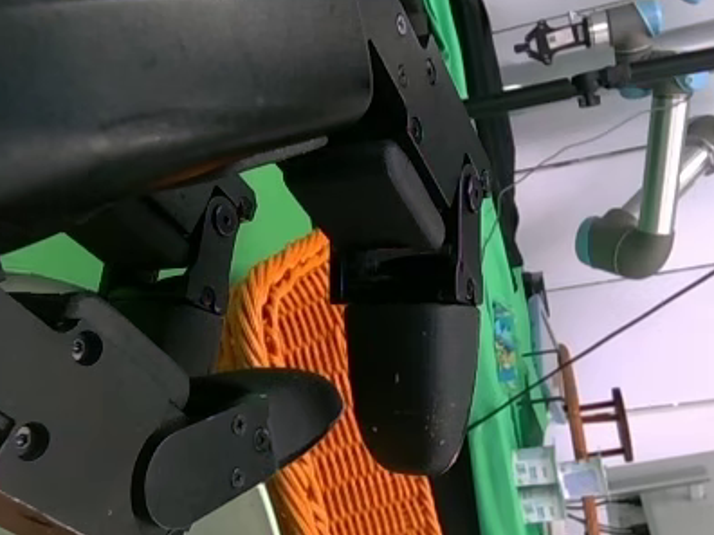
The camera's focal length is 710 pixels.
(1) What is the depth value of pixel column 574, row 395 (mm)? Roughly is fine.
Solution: 1075
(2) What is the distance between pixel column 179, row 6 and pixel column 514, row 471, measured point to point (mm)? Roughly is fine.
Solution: 949
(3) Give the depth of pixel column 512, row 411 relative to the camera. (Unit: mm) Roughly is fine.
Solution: 1000
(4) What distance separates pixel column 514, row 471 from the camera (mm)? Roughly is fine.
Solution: 939
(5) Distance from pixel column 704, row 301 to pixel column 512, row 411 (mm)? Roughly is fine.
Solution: 1146
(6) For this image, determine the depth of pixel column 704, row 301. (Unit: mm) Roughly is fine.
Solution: 1879
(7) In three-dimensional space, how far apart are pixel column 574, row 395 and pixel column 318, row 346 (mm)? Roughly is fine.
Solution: 751
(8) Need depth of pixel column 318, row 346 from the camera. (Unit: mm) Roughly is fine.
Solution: 435
